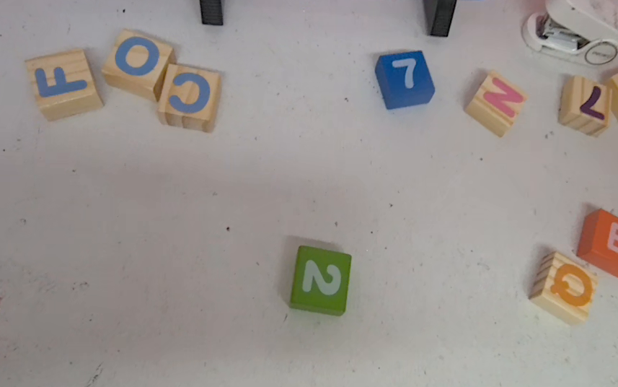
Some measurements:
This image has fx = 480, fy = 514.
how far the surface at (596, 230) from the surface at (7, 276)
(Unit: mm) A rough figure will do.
~328 millimeters
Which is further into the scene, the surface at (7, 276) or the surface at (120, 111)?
The surface at (120, 111), it's more distant.
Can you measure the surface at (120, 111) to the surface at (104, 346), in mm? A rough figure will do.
Straight line: 124 millimeters.
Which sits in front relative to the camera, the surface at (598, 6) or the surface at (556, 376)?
It's the surface at (556, 376).
